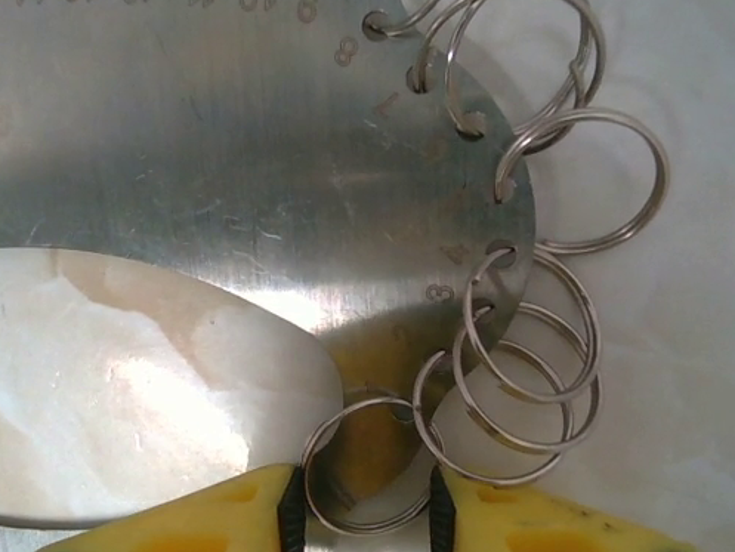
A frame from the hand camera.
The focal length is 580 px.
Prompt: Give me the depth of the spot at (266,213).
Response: 9.3 cm

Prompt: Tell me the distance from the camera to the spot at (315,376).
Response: 9.6 cm

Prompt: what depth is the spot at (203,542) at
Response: 7.1 cm

